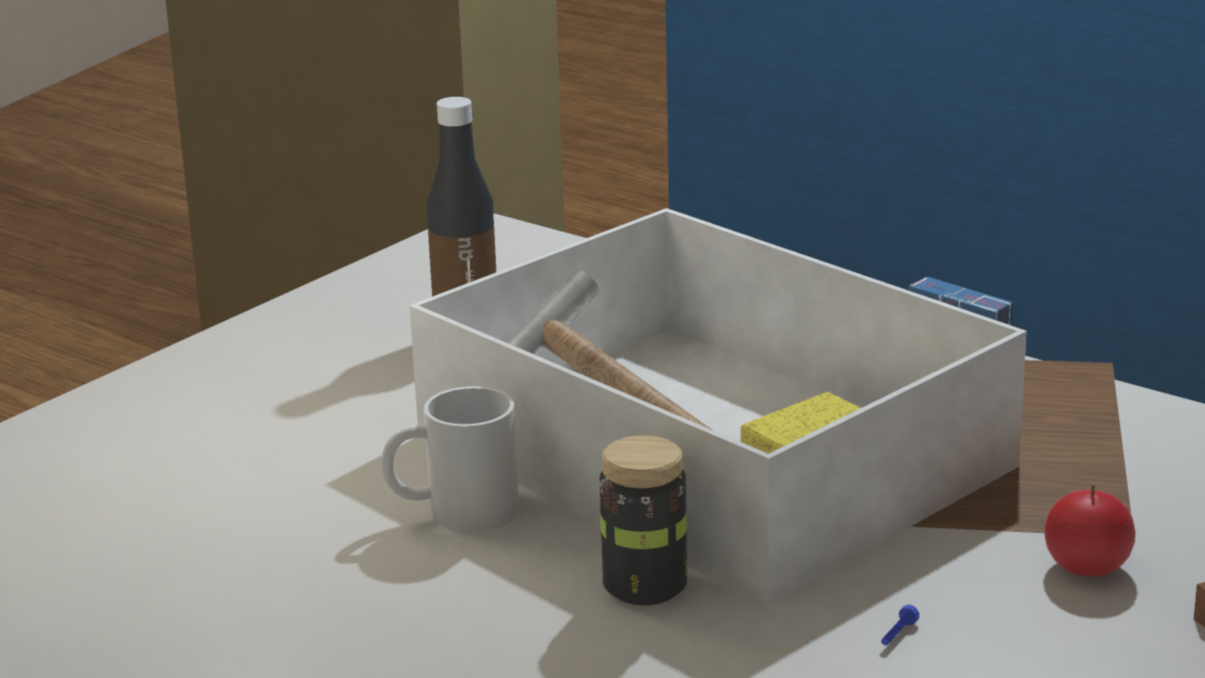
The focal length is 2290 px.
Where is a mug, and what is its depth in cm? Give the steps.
Location: (464, 460)
Endpoints: (445, 391), (452, 529)
Size in pixels = √((452 − 445)² + (529 − 391)²) = 138 px
True size ≈ 10.9 cm
Distance = focal length × true size / size in pixels = 2290 × 10.9 / 138 = 180.9 cm
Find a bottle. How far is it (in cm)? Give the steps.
Location: (458, 205)
Endpoints: (427, 197), (489, 193)
Size in pixels = √((489 − 427)² + (197 − 193)²) = 62 px
True size ≈ 5.5 cm
Distance = focal length × true size / size in pixels = 2290 × 5.5 / 62 = 203.1 cm
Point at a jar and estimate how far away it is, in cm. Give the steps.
Location: (643, 520)
Endpoints: (642, 435), (644, 604)
Size in pixels = √((644 − 642)² + (604 − 435)²) = 169 px
True size ≈ 12.3 cm
Distance = focal length × true size / size in pixels = 2290 × 12.3 / 169 = 166.7 cm
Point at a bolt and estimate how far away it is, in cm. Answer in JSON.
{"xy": [906, 618], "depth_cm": 162.5}
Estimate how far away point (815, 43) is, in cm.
251.2
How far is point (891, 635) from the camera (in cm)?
160.6
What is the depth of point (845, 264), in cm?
259.0
